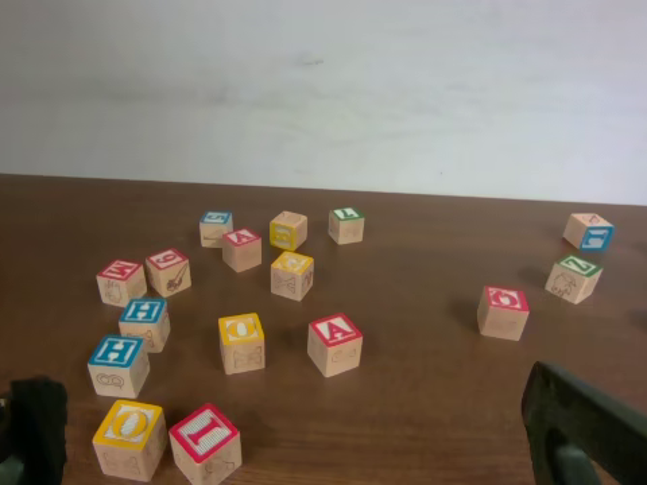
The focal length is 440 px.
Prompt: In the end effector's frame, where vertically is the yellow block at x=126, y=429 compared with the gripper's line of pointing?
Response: 13.2 centimetres down

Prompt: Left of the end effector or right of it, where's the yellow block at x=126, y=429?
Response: left

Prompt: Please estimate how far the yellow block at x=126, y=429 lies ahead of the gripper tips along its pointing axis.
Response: 10.5 centimetres

